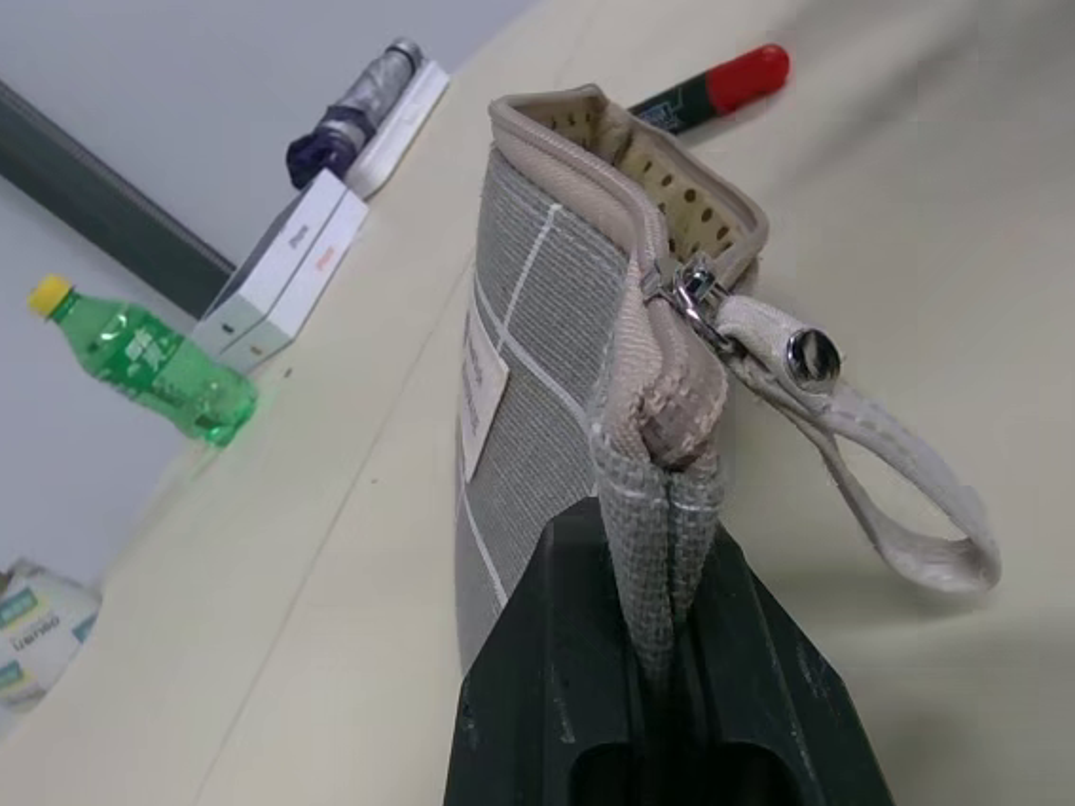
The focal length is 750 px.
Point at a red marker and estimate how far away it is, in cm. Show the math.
Location: (717, 86)
Edge pixels: (704, 73), (724, 116)
Span in pixels = √((724 - 704)² + (116 - 73)²) = 47 px
Physical span ≈ 1.9 cm
Depth = focal length · physical span / span in pixels = 750 · 1.9 / 47 = 30.3 cm
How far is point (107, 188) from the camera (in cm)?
85.4
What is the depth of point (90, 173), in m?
0.843
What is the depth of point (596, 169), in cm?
12.4
